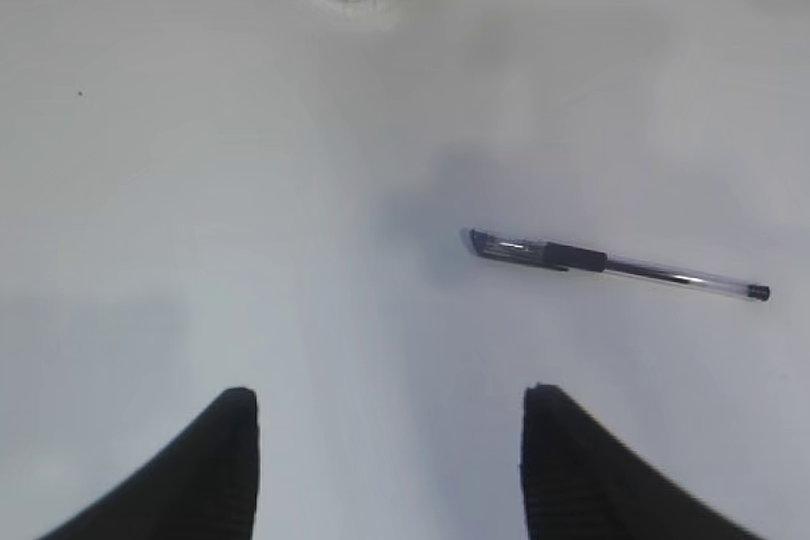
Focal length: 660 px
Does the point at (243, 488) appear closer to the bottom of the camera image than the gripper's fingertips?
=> yes
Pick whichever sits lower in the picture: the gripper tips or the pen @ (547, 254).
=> the gripper tips
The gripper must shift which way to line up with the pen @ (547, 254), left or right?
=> right
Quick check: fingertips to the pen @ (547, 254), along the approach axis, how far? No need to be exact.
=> approx. 208 mm
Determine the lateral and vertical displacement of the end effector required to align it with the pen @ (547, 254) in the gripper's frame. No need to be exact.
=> 80 mm to the right, 43 mm down
